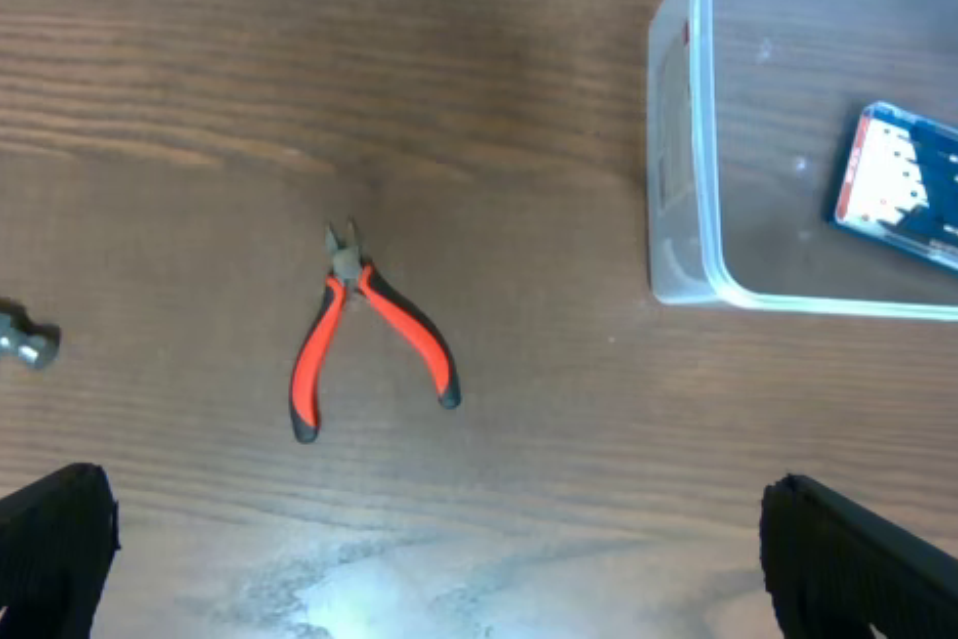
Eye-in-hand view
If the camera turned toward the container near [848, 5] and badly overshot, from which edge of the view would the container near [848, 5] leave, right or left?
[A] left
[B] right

A

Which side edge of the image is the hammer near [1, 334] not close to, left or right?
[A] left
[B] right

B

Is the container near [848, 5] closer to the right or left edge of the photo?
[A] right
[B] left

A

